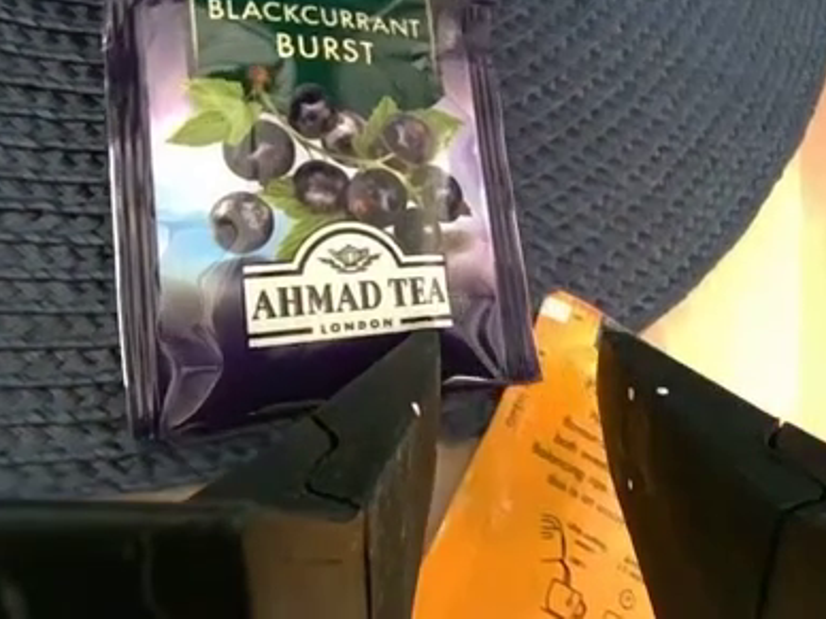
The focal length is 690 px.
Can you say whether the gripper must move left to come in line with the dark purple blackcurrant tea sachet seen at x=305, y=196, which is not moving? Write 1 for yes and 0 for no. 1
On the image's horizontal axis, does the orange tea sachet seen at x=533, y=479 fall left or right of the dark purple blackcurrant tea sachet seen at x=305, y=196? right
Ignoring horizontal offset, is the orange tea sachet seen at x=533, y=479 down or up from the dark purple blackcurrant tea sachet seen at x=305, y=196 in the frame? down
